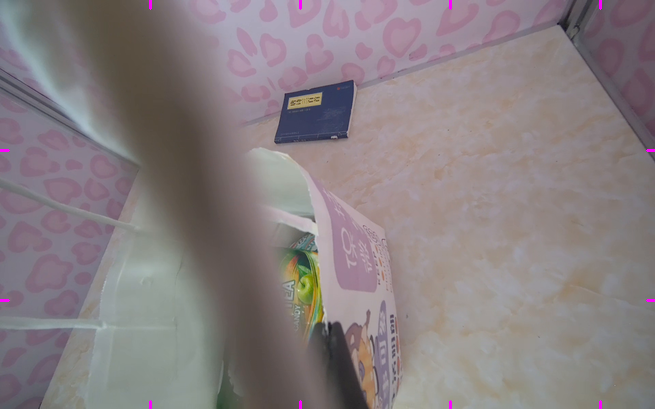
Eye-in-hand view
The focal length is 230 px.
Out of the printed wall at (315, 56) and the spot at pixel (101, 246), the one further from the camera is the spot at pixel (101, 246).
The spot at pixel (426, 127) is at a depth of 42.2cm.
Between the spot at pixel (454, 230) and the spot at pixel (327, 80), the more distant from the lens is the spot at pixel (327, 80).
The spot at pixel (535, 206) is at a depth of 31.4cm.
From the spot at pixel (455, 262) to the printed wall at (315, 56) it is 47.0cm.
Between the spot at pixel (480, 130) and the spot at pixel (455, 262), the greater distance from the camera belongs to the spot at pixel (480, 130).
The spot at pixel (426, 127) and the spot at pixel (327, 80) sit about 26.6cm from each other.
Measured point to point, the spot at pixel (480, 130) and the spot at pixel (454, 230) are 17.4cm apart.
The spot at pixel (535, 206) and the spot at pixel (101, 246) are 105.6cm apart.
